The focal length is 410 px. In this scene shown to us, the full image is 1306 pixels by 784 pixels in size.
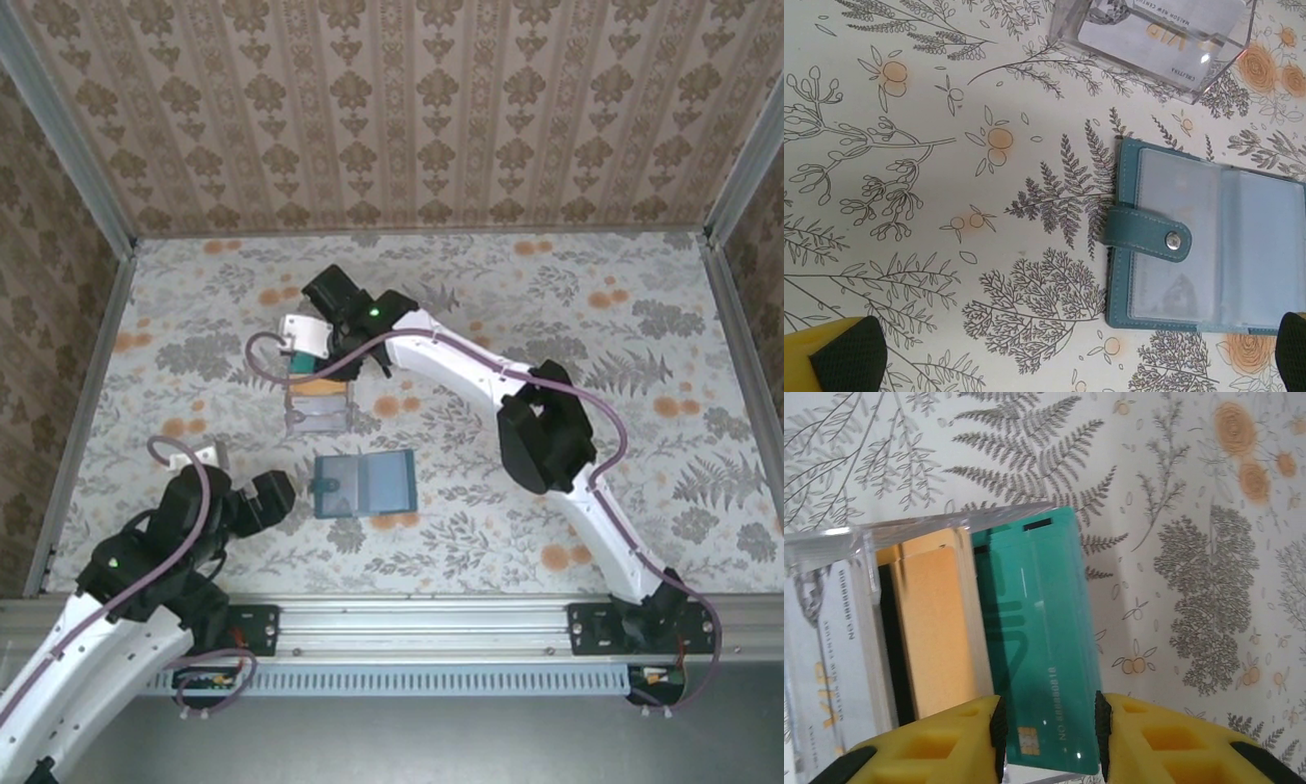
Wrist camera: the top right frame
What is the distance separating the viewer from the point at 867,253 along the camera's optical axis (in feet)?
0.58

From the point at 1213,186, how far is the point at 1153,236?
0.06m

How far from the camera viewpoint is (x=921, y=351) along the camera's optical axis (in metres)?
0.18

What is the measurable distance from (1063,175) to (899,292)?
0.10m

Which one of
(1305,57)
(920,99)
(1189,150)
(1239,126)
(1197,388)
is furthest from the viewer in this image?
(1305,57)

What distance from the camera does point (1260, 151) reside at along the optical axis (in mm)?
276

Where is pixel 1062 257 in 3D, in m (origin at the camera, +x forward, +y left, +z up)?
(0.209, -0.009, -0.031)

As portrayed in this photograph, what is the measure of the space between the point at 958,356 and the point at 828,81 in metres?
0.13

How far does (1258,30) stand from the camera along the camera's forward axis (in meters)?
0.30

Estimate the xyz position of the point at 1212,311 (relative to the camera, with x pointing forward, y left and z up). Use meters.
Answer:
(0.226, -0.095, -0.066)

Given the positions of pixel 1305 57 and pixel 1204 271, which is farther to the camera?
pixel 1305 57

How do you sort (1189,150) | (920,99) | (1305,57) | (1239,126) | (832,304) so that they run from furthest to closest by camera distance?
(1305,57) → (1239,126) → (1189,150) → (920,99) → (832,304)

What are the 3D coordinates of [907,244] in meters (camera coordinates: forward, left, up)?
(0.183, 0.060, -0.021)

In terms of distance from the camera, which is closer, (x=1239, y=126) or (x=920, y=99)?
(x=920, y=99)

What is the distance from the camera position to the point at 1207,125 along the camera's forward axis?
0.858ft

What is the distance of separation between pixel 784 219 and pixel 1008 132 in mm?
103

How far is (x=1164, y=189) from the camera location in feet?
0.75

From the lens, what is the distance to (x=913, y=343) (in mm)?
178

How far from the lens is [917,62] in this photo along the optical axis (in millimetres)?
198

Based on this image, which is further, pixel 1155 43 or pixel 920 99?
pixel 1155 43

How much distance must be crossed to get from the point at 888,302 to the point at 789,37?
0.12 metres

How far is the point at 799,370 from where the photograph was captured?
7.1cm

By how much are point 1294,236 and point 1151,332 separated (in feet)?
0.40
